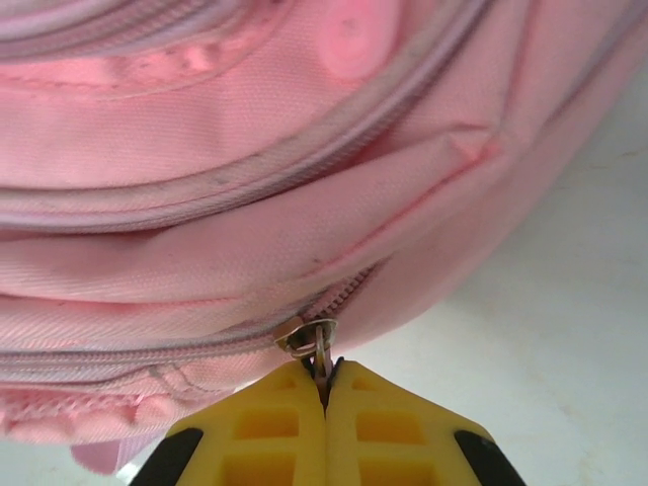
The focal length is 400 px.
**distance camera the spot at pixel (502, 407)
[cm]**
Close to 14.5 cm.

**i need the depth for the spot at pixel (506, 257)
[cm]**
The camera is 13.9 cm from the spot at pixel (506, 257).

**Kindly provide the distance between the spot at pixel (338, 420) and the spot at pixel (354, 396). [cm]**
Straight line: 0.9 cm.

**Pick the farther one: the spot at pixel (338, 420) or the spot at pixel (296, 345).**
I'd go with the spot at pixel (296, 345).

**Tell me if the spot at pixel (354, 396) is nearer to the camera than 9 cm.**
yes

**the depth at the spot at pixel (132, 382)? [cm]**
It's about 9.8 cm away.

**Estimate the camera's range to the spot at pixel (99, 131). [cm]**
Estimated at 8.8 cm.

